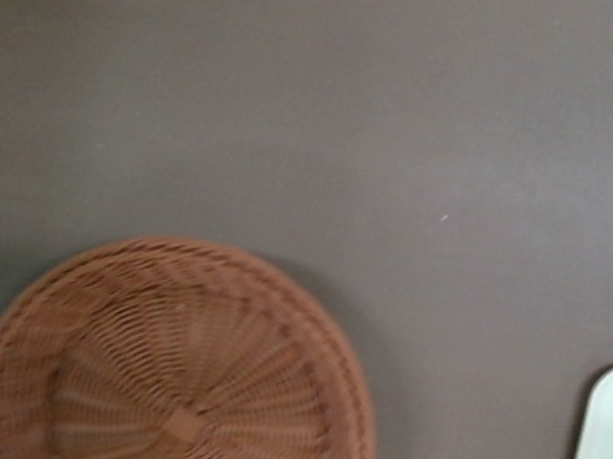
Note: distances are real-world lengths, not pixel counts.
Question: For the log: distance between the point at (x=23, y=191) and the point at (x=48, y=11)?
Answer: ~13.4 centimeters

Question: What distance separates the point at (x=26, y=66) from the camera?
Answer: About 50.2 centimeters.

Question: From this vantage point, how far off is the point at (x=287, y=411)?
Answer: Around 47.2 centimeters.

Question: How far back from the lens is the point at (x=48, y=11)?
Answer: Roughly 49.9 centimeters from the viewpoint.

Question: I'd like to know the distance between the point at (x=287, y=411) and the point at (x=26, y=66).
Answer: My estimate is 32.5 centimeters.

